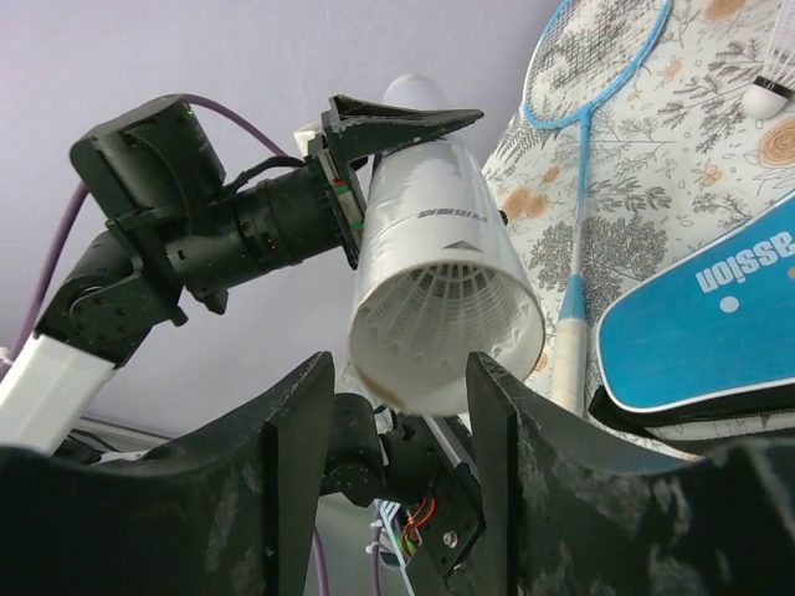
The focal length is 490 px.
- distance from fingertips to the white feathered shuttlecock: 0.358 m
